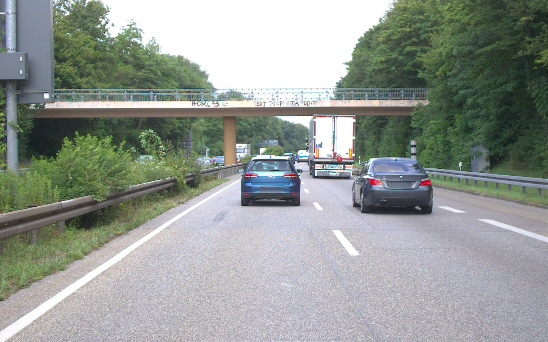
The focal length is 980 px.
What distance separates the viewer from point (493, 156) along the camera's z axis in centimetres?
5035

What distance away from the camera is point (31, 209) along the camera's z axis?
14.6 meters

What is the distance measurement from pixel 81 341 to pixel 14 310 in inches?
70.2

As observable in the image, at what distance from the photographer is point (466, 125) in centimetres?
5716

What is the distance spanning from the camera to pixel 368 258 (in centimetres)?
1449

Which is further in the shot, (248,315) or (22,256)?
(22,256)

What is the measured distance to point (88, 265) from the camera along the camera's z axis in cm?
1329

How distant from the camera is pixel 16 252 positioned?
1382 centimetres

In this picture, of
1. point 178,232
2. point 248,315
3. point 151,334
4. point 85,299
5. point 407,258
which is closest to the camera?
point 151,334

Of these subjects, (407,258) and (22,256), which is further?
(407,258)

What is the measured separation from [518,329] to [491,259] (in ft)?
19.1

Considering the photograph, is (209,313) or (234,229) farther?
(234,229)

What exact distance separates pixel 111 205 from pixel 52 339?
11.1m

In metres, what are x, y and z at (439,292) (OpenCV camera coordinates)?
(1.87, 1.39, 10.88)

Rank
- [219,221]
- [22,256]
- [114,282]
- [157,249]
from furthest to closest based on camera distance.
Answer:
1. [219,221]
2. [157,249]
3. [22,256]
4. [114,282]

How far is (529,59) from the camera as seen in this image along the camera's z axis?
43962 mm

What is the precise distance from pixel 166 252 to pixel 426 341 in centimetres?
754

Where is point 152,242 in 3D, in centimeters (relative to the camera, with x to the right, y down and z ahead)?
(-205, 127, 1669)

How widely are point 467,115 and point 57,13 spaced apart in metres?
44.7

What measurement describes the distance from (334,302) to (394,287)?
1379mm

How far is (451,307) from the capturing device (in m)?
9.82

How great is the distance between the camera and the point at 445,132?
216ft

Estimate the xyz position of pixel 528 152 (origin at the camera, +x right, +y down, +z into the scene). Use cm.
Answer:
(1185, -68, 4527)
